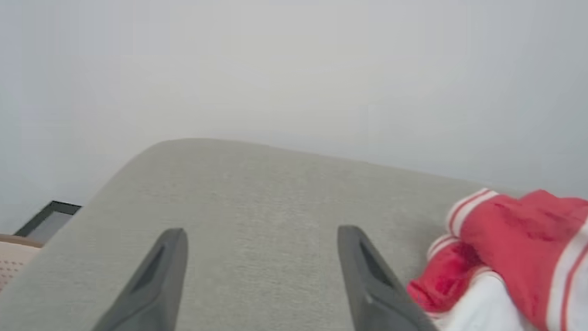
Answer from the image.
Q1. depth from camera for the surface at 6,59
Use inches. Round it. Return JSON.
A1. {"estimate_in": 25}

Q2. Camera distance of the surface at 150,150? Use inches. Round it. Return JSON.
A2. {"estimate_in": 20}

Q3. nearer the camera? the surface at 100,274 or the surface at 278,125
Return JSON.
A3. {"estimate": "surface at 100,274"}

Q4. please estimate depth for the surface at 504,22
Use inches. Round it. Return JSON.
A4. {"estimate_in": 22}

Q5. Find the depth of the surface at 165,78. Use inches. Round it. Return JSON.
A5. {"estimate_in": 26}

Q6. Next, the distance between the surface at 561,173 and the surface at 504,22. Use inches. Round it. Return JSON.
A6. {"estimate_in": 11}

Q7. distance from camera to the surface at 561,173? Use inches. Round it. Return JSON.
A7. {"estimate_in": 26}

